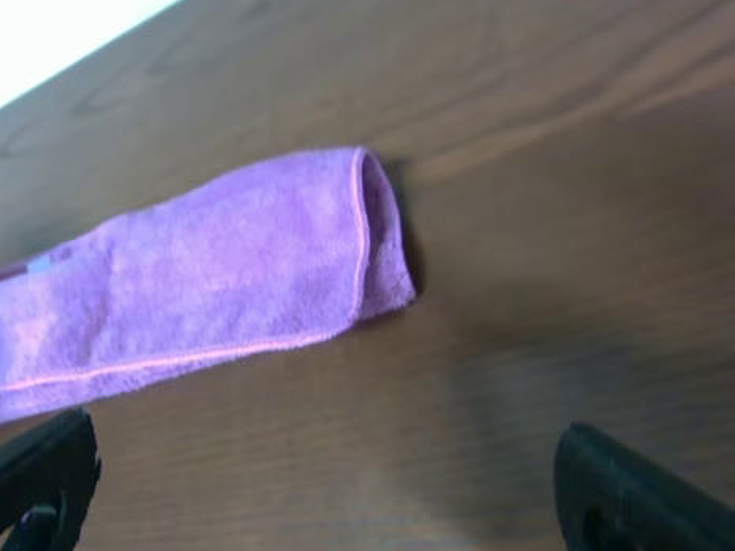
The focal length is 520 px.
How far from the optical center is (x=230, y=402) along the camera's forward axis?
225 mm

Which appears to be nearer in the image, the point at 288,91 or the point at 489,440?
the point at 489,440

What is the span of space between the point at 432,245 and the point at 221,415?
0.119 meters

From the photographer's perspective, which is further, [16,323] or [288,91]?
[288,91]

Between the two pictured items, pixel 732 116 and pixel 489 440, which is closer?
pixel 489 440

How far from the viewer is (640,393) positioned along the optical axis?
167mm

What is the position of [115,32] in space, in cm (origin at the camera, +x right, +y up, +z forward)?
(-27.3, 26.3, 52.9)

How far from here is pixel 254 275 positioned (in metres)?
0.235

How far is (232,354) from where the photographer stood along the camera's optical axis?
21.4 centimetres

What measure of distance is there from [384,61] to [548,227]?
15.5 cm

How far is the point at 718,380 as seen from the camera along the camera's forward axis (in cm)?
16.0

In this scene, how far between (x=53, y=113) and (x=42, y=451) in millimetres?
518

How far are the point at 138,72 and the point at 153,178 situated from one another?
0.163 metres

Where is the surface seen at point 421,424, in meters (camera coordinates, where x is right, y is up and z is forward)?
(0.019, -0.053, 0.188)

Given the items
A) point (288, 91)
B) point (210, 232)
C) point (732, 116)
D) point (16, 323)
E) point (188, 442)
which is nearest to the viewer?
point (732, 116)

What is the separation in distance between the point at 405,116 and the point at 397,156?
0.027m

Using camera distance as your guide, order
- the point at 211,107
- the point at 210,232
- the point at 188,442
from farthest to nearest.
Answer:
the point at 211,107 > the point at 210,232 > the point at 188,442

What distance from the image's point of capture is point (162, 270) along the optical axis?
0.254 metres

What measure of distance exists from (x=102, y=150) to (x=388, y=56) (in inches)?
9.69

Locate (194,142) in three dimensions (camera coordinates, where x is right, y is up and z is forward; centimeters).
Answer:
(-12.0, 9.2, 34.5)

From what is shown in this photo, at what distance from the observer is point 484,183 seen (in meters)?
0.230

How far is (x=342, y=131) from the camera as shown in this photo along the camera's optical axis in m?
0.287

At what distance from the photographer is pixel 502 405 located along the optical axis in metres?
0.180
